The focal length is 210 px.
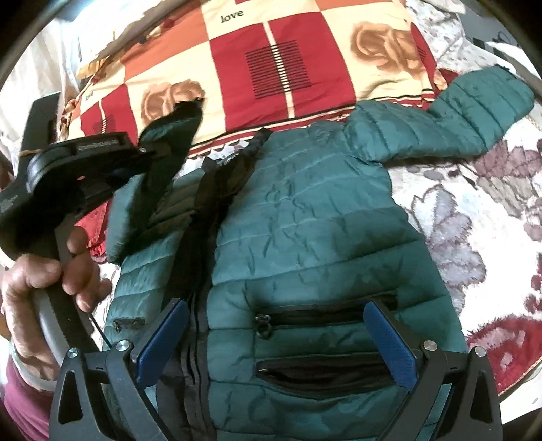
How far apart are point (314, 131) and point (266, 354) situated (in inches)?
13.19

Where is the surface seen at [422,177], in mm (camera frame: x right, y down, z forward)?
(189, -79, 206)

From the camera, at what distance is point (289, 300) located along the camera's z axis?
0.529ft

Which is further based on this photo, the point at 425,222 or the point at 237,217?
the point at 237,217

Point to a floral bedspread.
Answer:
(474, 217)

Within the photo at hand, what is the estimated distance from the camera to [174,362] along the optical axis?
16.7 centimetres

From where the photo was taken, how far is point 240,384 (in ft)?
0.447

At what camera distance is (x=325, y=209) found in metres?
0.195

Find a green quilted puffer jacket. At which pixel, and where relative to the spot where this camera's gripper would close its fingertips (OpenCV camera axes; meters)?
(305, 237), offset (0.028, -0.038, 0.057)

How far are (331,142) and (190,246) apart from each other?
0.229 metres

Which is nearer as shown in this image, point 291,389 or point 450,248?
point 291,389

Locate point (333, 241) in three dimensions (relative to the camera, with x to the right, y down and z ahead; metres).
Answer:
(0.051, 0.001, 0.172)

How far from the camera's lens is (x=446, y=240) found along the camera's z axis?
152mm

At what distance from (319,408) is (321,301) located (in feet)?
0.271

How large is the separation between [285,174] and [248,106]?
227mm

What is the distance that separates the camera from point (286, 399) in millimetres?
120

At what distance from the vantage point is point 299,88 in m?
0.342

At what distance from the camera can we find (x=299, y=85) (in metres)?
0.339

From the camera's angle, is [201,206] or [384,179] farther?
[201,206]
